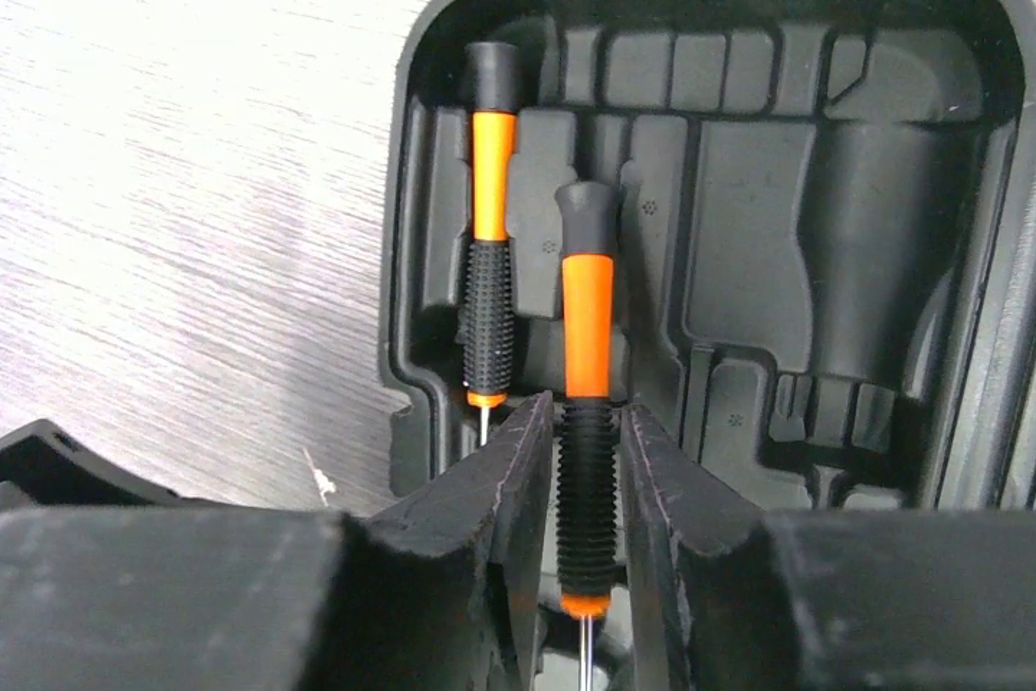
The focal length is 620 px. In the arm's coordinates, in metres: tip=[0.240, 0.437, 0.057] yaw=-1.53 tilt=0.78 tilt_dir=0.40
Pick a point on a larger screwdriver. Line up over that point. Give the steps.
Larger screwdriver: at (586, 200)
Spot straight below the gripper: (583, 418)
Gap right in the picture ≈ 0.001 m
Gap up in the picture ≈ 0.051 m
Picture right, in the arm's axes = (cos(yaw), sin(yaw)) = (cos(-1.53), sin(-1.53)) = (0.041, -0.999)
Picture up, in the arm's axes = (-sin(yaw), cos(yaw)) = (0.999, 0.041)
Move = gap right · picture right + gap up · picture up = 0.001 · (0.041, -0.999) + 0.051 · (0.999, 0.041) = (0.051, 0.001) m
New position = tip + move = (0.240, 0.437) + (0.051, 0.001) = (0.291, 0.438) m
Distance to move = √(0.051² + 0.001²) = 0.051 m
Already lined up (within 0.02 m)? 0.051 ≥ 0.02, so no
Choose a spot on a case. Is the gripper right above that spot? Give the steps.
Case: at (908, 337)
Spot straight below the gripper: (583, 418)
Gap right in the picture ≈ 0.072 m
Gap up in the picture ≈ 0.021 m
Picture right, in the arm's axes = (cos(yaw), sin(yaw)) = (cos(-1.53), sin(-1.53)) = (0.041, -0.999)
Picture up, in the arm's axes = (-sin(yaw), cos(yaw)) = (0.999, 0.041)
Move = gap right · picture right + gap up · picture up = 0.072 · (0.041, -0.999) + 0.021 · (0.999, 0.041) = (0.024, -0.071) m
New position = tip + move = (0.240, 0.437) + (0.024, -0.071) = (0.264, 0.366) m
Distance to move = √(0.024² + (-0.071)²) = 0.075 m
Lined up (within 0.02 m)? 0.075 ≥ 0.02, so no
